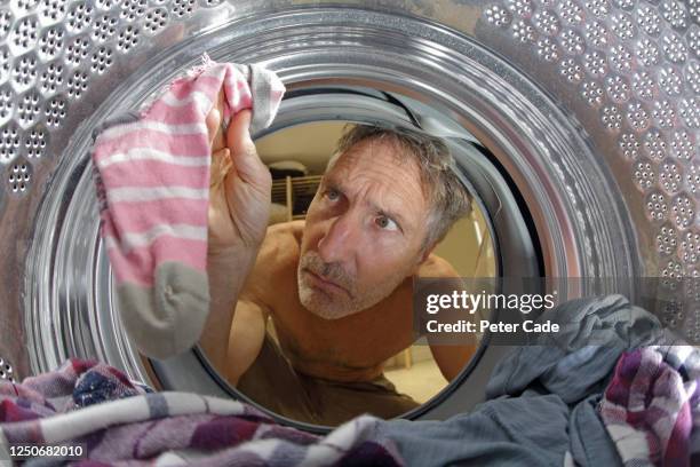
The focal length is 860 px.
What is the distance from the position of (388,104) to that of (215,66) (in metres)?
0.22

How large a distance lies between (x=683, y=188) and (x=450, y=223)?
0.25m

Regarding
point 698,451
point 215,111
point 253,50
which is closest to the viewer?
point 698,451

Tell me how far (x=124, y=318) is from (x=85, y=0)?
1.01 feet

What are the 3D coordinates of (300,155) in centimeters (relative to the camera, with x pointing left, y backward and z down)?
(5, -94, -9)

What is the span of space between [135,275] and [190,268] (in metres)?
0.05

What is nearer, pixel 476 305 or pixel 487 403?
pixel 487 403

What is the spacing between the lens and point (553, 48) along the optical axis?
34.7 inches

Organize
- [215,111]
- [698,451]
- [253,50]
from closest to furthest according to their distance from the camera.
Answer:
[698,451]
[215,111]
[253,50]

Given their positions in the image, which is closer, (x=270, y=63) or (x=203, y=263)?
(x=203, y=263)

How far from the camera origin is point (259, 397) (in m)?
0.93

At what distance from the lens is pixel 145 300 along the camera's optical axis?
2.17 ft

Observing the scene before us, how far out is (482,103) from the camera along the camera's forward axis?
0.95 meters

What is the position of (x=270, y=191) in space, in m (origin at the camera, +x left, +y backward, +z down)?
(0.08, -0.89, -0.04)

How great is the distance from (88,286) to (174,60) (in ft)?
0.81

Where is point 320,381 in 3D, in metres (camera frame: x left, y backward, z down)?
(0.03, -0.95, 0.16)

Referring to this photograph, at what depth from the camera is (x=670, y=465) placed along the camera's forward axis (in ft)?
2.07

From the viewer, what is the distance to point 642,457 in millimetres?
640

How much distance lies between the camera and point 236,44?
2.93ft

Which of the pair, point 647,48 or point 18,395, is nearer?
point 18,395

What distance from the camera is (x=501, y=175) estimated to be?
0.96m

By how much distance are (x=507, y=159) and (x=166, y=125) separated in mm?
398

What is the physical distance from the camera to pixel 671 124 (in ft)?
2.82
